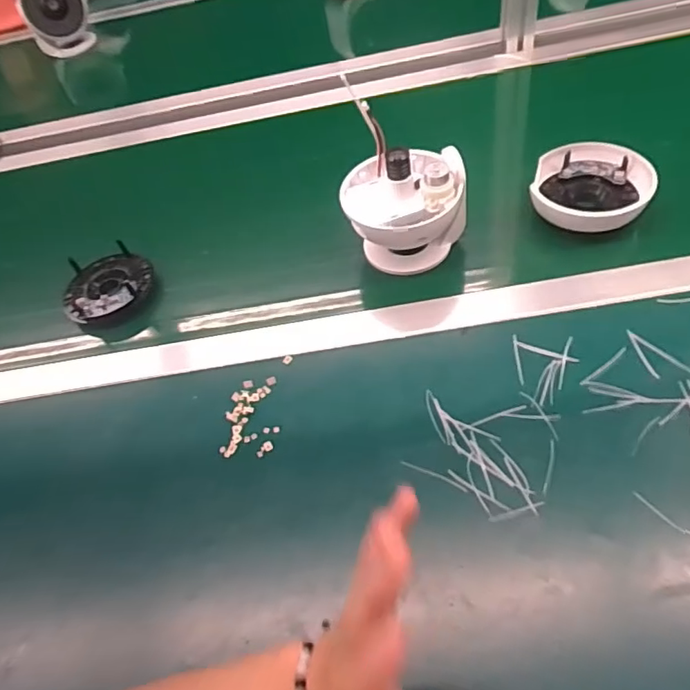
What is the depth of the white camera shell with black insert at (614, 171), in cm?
57.7
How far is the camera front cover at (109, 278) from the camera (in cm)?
62.0
